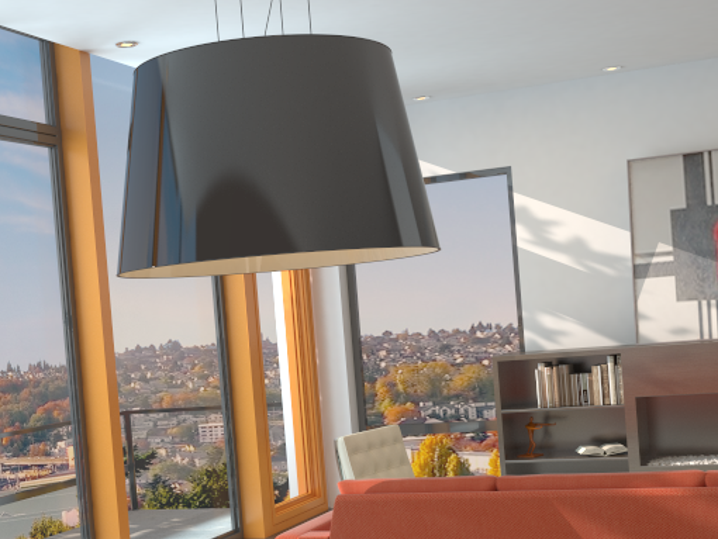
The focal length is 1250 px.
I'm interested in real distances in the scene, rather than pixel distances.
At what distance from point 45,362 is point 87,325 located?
370mm

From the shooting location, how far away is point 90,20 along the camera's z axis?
6.45 metres

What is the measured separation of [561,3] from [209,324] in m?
3.25

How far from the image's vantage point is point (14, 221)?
21.7ft

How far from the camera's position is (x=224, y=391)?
347 inches

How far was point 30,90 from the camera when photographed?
6.90 meters

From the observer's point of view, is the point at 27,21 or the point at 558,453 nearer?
the point at 27,21

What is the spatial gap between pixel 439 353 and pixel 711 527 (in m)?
5.49

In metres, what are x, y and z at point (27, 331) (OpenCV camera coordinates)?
(-1.79, 0.33, 6.63)

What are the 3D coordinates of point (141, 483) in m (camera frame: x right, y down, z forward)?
(-1.35, 1.33, 7.61)

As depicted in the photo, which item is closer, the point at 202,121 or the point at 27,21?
the point at 202,121

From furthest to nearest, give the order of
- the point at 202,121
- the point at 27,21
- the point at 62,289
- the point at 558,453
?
the point at 558,453
the point at 62,289
the point at 27,21
the point at 202,121

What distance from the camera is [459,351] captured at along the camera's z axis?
32.4ft

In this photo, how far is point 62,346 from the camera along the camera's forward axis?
694cm

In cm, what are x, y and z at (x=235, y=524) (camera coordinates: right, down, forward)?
(-88, 182, 878)

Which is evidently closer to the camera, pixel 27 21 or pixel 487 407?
pixel 27 21

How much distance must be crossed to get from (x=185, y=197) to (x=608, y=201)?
25.5 ft

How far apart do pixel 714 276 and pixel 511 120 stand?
193 cm

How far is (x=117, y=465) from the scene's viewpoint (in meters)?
7.00

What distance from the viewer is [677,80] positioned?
30.5 ft

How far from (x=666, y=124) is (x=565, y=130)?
2.37 feet

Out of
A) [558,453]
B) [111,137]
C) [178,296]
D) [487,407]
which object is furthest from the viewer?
[487,407]

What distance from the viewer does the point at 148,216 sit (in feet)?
6.57
